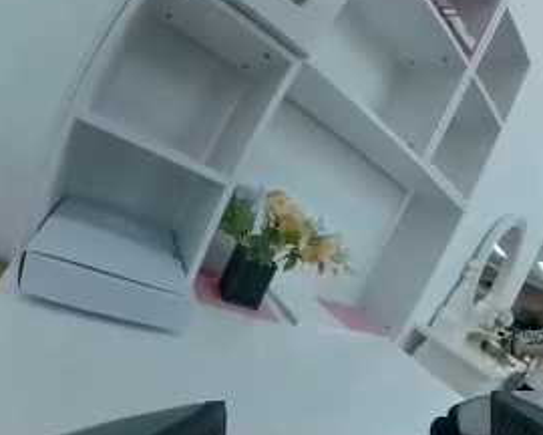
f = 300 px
Give me the range from the camera to the spot at (467, 383). Approx. 43.6 in.
Which has the lower depth value, the spot at (360, 421) or the spot at (541, 59)? The spot at (360, 421).
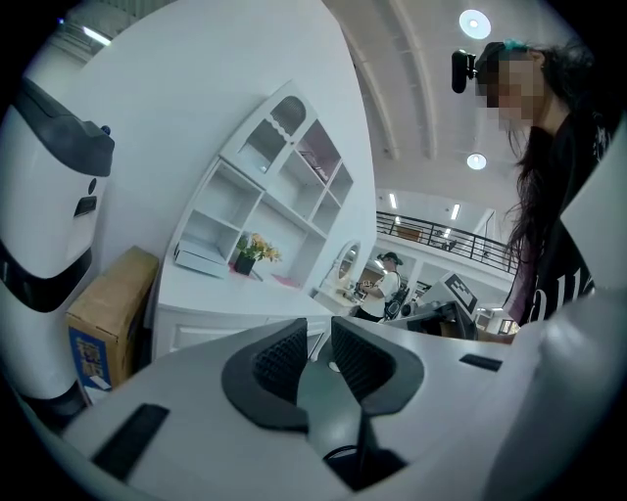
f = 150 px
Give me the range from the camera to the spot at (443, 204). Approx. 163.6 in.
Which has the lower depth value, the spot at (284, 166) or the spot at (217, 146)? The spot at (217, 146).
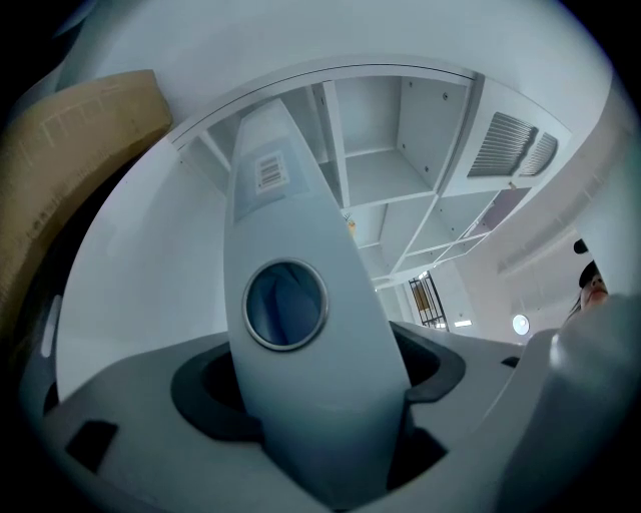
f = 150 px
Give me the range from the camera to the spot at (292, 325). Approx. 2.9 in.
Which has the lower depth value, the spot at (435, 285) or the spot at (396, 251)? The spot at (396, 251).
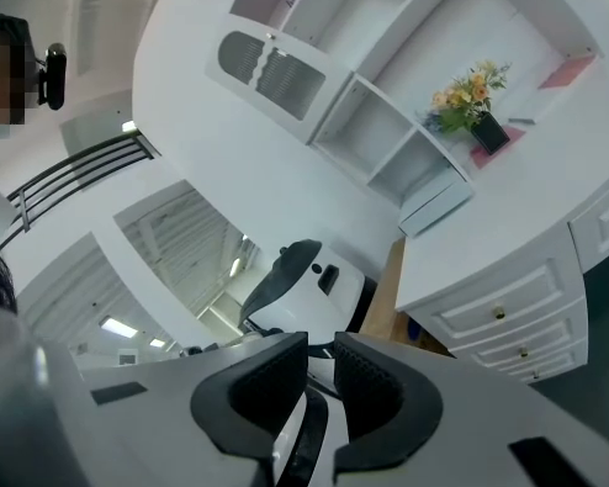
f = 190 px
Give me the range from the camera to the spot at (222, 195). Approx. 64.0 in.
Which has the lower depth value, the spot at (289, 194) or the spot at (155, 200)? The spot at (289, 194).
